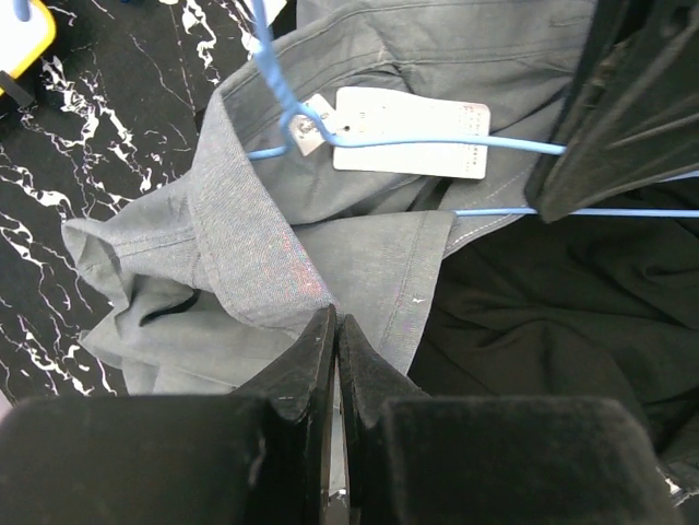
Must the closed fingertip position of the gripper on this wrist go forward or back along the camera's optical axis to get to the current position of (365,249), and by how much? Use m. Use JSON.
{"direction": "forward", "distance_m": 0.094}

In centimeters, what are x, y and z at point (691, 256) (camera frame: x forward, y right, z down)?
(29.3, 24.3, -0.6)

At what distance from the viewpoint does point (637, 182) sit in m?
0.177

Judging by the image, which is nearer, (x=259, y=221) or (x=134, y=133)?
(x=259, y=221)

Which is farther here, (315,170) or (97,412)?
(315,170)

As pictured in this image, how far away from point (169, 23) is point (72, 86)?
4.44 inches

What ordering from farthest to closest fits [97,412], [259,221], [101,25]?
[101,25] > [259,221] > [97,412]

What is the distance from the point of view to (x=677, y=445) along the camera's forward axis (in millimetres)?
290

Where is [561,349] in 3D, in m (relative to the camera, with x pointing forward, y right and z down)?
(0.302, 0.156, 0.059)

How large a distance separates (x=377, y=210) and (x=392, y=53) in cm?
9.3

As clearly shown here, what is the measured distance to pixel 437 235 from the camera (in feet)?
0.802

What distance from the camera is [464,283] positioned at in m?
0.327

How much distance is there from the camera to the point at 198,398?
3.4cm

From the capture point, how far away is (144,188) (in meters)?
0.399

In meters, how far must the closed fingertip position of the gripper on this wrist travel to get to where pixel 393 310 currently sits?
0.073

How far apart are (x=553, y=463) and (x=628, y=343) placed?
0.329 meters

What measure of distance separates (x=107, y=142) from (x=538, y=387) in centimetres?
42.8

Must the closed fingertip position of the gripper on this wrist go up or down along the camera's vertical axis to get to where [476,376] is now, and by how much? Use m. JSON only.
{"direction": "down", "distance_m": 0.066}

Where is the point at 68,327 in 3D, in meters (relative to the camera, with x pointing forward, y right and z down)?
(0.421, -0.272, 0.062)

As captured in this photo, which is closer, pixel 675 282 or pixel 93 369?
pixel 675 282

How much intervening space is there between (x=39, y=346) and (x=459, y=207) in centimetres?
42.7

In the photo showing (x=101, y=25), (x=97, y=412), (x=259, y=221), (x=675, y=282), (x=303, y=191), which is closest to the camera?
(x=97, y=412)

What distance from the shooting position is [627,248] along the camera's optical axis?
0.301 metres

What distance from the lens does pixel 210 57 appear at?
14.90 inches

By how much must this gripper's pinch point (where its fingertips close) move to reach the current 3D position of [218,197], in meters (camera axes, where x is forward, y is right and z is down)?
(0.038, -0.052, -0.049)

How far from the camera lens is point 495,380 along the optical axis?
322mm

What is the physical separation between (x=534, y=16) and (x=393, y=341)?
7.50 inches
